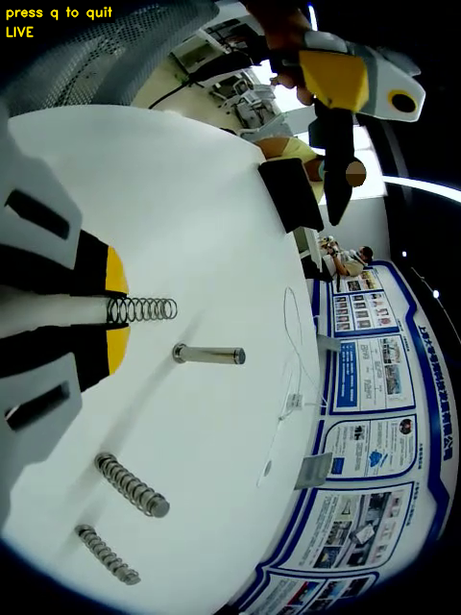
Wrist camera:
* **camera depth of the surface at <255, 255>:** 329 millimetres.
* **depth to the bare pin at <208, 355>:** 141 millimetres.
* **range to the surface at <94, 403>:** 94 millimetres.
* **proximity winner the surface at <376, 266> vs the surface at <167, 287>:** The surface at <167, 287>.
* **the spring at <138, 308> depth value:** 132 millimetres.
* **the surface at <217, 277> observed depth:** 222 millimetres.
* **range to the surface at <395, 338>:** 2009 millimetres.
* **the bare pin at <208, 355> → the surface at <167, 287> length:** 63 millimetres.
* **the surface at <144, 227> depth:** 139 millimetres.
